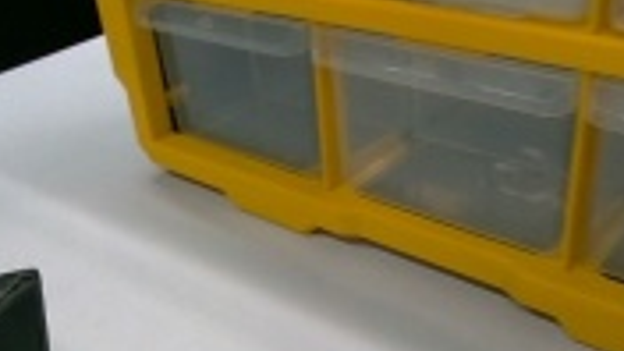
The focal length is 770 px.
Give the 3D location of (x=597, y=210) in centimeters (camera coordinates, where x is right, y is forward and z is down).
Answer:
(10.6, 28.3, 1.3)

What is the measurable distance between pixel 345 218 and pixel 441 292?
0.192 ft

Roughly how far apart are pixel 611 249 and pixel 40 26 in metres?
1.530

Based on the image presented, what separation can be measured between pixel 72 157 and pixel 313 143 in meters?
0.187

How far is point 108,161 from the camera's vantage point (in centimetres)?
47.4

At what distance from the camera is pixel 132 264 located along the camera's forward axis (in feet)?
1.219

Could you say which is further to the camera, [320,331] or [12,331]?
[320,331]

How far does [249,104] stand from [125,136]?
14.7cm

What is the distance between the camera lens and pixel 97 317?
33.8cm

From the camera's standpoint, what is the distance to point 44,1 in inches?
63.60

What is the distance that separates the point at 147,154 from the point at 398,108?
17.4 cm

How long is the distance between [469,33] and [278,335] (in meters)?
0.141

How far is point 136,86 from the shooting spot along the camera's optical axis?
1.401 ft

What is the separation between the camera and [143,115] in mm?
433

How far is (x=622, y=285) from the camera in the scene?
28.5cm

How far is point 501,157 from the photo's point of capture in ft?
1.000

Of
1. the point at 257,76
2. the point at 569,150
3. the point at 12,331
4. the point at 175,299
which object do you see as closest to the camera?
the point at 12,331

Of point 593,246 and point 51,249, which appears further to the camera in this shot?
point 51,249

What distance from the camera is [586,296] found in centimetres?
28.6

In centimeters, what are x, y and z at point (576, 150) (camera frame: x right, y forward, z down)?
(9.4, 27.4, -0.9)

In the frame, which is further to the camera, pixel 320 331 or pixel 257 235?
pixel 257 235

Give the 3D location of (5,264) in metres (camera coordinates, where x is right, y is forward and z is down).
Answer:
(-0.150, 0.381, 0.044)

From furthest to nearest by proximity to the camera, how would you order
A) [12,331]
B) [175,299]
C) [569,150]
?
[175,299] → [569,150] → [12,331]
